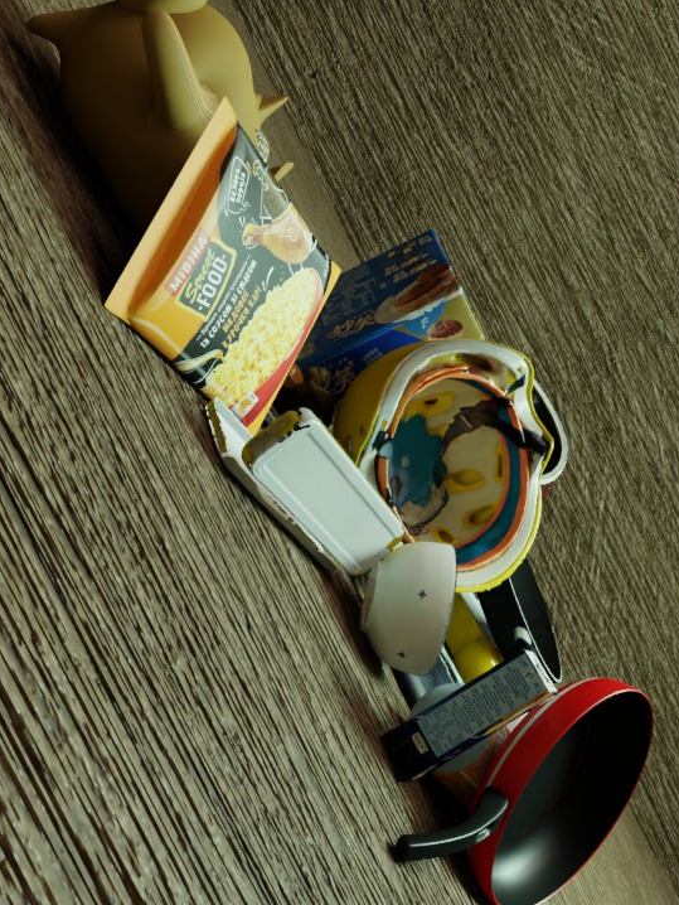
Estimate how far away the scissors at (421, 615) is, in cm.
112.9
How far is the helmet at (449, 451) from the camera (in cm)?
110.2
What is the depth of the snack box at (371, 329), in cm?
119.1
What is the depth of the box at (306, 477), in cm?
88.3
